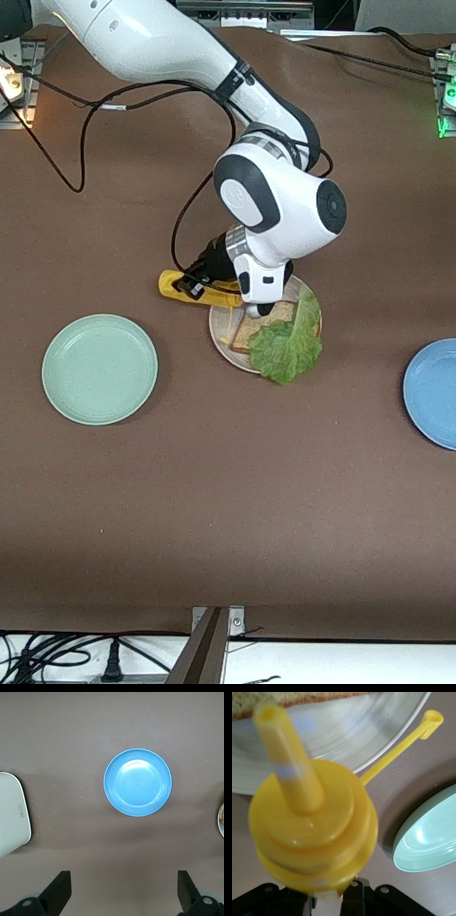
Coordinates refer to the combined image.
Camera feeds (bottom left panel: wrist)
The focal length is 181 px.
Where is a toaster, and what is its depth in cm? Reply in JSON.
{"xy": [4, 815], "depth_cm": 46.3}
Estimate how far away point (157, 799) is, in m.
0.550
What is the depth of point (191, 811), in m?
0.566
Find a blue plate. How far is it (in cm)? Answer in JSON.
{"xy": [138, 782], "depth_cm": 54.4}
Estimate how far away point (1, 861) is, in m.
0.612
